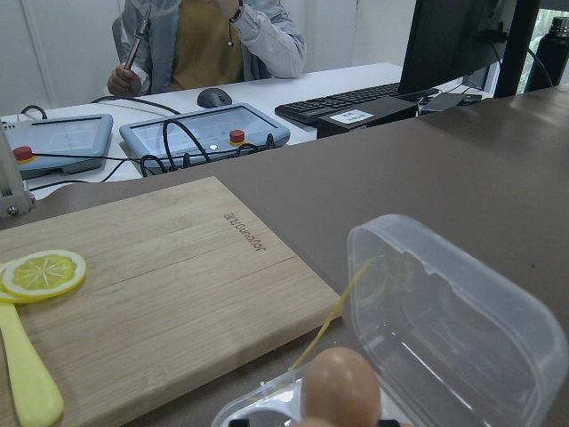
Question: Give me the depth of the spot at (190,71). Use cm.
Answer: 139 centimetres, roughly.

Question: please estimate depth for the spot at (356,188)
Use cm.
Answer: I'd say 50 centimetres.

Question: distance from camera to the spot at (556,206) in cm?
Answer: It's about 47 centimetres away.

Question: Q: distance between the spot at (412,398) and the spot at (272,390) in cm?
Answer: Just about 8 centimetres.

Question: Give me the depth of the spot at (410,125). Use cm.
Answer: It's 69 centimetres away.

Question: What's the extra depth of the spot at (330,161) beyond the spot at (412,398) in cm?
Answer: Approximately 34 centimetres.

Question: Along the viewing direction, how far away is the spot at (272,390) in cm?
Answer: Roughly 24 centimetres.

